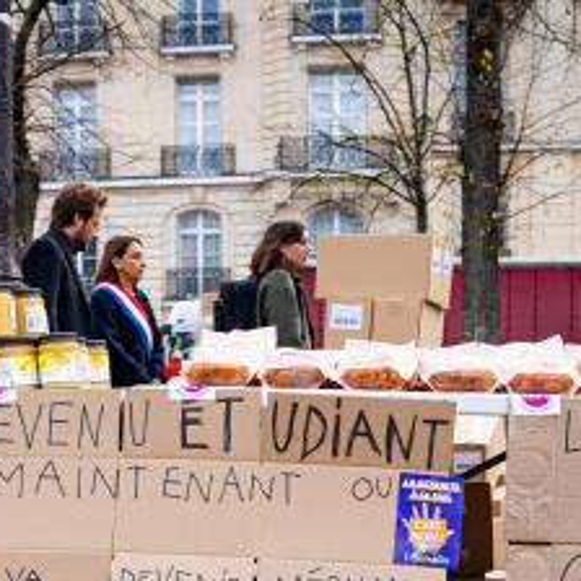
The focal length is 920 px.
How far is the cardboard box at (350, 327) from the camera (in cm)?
536.7
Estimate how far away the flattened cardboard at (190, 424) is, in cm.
233.8
